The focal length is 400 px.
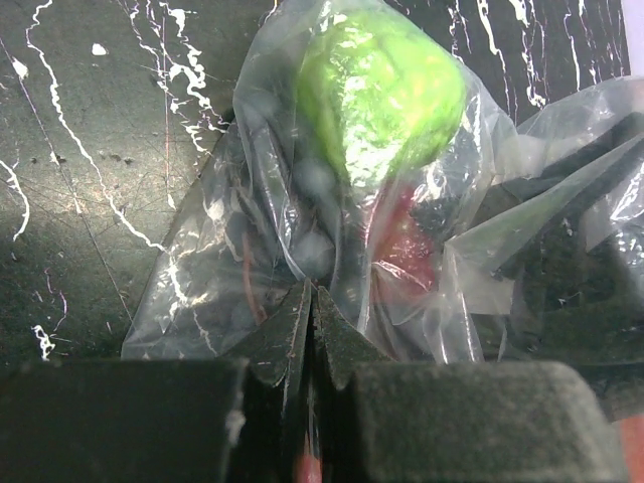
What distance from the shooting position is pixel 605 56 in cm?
41.6

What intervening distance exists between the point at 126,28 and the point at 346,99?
8.9 centimetres

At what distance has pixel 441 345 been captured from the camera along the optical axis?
156mm

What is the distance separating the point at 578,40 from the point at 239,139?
0.39m

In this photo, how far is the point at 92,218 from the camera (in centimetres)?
14.4

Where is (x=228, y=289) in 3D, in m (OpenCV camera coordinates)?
(-0.037, 0.020, 0.172)

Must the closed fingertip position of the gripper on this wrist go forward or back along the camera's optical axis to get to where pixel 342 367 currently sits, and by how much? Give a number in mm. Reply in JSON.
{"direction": "back", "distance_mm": 75}

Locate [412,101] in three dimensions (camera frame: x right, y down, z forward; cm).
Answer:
(3.8, -5.6, 15.4)

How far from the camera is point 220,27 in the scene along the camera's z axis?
173 mm

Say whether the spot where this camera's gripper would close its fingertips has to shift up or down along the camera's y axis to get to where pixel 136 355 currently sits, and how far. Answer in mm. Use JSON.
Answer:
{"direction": "down", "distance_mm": 24}

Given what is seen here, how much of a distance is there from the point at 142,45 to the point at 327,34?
0.07 m

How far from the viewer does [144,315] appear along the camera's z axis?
155mm

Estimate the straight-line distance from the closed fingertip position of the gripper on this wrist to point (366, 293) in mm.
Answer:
25

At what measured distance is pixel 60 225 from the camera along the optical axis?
0.14m

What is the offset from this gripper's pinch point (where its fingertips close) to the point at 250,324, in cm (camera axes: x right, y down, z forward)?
(-2.7, 1.6, 2.4)

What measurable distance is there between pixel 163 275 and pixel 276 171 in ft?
0.20

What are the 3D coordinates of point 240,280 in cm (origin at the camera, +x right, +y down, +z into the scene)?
(-3.3, 1.6, 17.4)

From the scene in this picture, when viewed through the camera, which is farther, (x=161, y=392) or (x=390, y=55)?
(x=390, y=55)

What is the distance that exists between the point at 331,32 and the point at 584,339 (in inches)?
5.52

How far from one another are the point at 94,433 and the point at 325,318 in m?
0.08

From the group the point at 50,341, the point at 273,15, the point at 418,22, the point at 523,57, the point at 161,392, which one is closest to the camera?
the point at 161,392

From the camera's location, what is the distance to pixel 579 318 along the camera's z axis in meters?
0.12

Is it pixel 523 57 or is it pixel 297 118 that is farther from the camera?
pixel 523 57

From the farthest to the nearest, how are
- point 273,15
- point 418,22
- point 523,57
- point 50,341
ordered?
point 523,57, point 418,22, point 273,15, point 50,341

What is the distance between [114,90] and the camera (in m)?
0.15

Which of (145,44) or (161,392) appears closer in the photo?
(161,392)

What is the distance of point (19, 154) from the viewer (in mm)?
132
